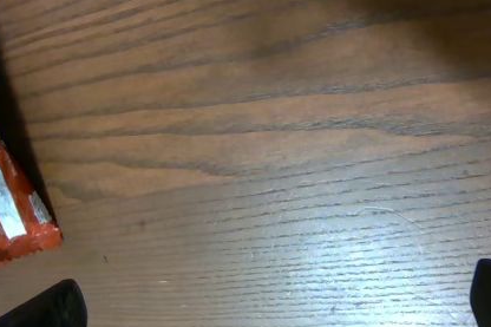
Question: Where does the orange wrapper seen at <6, 228> sit, left or right, with respect to the gripper?
Answer: Left.

Question: For this image, determine the depth of the orange wrapper seen at <6, 228>. Measure in centimetres. Round it. Don't use digits.
Answer: Twenty centimetres.

